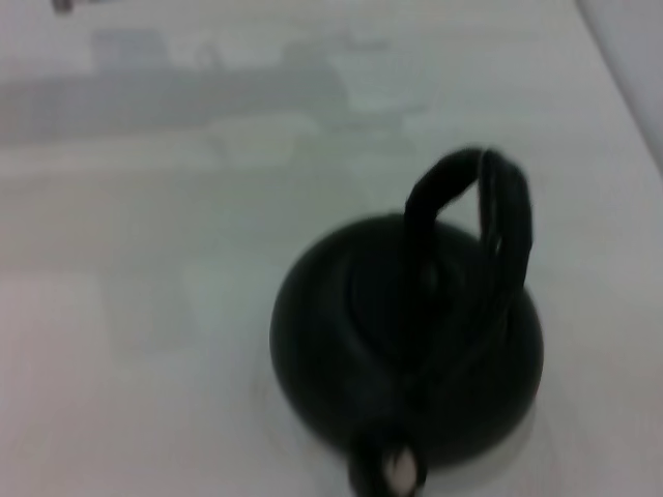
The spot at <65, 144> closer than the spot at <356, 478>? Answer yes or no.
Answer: no
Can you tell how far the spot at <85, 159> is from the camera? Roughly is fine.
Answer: 36 cm
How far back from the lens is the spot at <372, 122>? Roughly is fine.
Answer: 41 cm
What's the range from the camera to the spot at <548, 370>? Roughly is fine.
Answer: 34 cm
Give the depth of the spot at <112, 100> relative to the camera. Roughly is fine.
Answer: 38 cm
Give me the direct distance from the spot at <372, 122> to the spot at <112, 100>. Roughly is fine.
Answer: 16 cm
